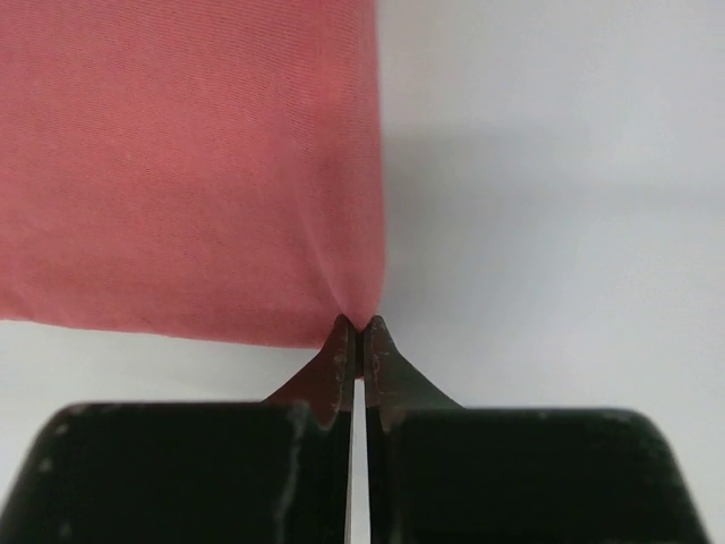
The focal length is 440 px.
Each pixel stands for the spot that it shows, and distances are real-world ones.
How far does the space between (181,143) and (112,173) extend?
2.9cm

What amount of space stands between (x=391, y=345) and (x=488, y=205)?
0.048 metres

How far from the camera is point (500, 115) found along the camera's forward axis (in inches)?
4.48

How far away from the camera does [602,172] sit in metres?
0.113

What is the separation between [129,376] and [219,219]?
0.098m

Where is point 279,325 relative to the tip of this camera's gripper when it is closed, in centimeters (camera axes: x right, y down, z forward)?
(-2.8, 0.2, 0.6)

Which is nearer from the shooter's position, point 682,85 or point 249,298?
point 682,85

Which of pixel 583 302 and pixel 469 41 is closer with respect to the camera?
pixel 469 41

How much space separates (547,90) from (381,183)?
0.049 metres

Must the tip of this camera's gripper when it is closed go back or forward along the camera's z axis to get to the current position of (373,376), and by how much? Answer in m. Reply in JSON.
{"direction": "back", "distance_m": 0.056}

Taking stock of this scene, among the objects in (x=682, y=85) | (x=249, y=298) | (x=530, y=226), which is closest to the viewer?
(x=682, y=85)

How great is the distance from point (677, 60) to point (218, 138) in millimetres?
117

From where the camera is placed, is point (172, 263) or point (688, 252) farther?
point (172, 263)

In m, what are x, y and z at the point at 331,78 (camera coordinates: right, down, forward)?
(-0.008, -0.049, 0.113)

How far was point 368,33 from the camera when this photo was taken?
0.111 meters

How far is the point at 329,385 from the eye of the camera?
0.286ft

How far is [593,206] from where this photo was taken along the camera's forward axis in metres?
0.117

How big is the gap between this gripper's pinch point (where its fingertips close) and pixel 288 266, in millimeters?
30

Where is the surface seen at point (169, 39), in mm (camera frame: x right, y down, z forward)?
(-50, -59, 114)

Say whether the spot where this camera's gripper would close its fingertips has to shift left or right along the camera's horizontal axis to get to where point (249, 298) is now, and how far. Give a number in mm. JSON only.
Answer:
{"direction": "left", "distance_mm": 38}

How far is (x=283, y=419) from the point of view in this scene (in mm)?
34

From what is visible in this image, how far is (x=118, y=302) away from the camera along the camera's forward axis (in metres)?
0.165

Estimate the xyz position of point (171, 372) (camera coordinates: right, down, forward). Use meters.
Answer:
(-0.080, 0.043, 0.183)

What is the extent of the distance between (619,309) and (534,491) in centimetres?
11.5

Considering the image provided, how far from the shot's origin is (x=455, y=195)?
0.126 meters

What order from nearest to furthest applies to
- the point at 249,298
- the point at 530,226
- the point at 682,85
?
the point at 682,85
the point at 530,226
the point at 249,298

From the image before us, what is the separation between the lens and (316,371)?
9.5 cm
